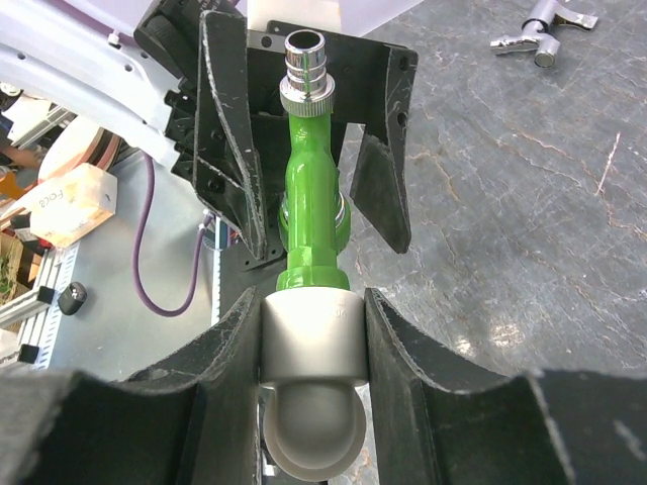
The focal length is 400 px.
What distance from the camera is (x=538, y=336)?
312 mm

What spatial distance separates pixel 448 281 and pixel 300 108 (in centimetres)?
26.0

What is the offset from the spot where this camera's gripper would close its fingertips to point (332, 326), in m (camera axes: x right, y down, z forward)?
(0.005, 0.005, -0.025)

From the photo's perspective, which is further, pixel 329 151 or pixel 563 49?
pixel 563 49

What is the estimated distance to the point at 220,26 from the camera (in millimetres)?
188

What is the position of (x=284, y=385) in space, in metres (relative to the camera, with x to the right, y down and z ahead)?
(-0.012, 0.044, 0.123)

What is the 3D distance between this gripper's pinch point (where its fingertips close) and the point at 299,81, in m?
0.085

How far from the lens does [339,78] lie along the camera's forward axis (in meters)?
0.236

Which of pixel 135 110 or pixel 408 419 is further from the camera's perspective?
pixel 135 110

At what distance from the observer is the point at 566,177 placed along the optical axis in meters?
0.357

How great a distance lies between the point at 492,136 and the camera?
41.4 cm

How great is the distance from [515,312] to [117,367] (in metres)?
0.500

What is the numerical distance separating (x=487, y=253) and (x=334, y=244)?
0.257 m

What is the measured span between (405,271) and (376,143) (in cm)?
18.3

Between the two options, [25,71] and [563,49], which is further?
[563,49]

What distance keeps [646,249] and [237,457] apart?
34.9 cm

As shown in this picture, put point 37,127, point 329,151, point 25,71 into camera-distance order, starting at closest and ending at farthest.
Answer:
point 329,151 → point 25,71 → point 37,127

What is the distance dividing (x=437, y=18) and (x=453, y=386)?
1.957 feet

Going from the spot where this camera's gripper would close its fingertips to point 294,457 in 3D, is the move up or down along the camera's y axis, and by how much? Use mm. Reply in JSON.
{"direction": "down", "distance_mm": 43}

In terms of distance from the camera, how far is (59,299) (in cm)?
64.8

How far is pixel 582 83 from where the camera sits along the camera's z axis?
0.390m

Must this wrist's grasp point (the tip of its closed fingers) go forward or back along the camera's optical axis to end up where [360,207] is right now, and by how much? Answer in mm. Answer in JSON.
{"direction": "forward", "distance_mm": 114}

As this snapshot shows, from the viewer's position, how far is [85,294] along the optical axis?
64.8 centimetres

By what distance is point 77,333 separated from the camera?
2.031 feet

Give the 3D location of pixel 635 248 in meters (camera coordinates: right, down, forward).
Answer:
(0.246, 0.004, 0.306)

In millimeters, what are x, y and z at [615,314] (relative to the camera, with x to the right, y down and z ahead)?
(220, 54, 294)

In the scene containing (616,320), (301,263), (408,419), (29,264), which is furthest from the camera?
(29,264)
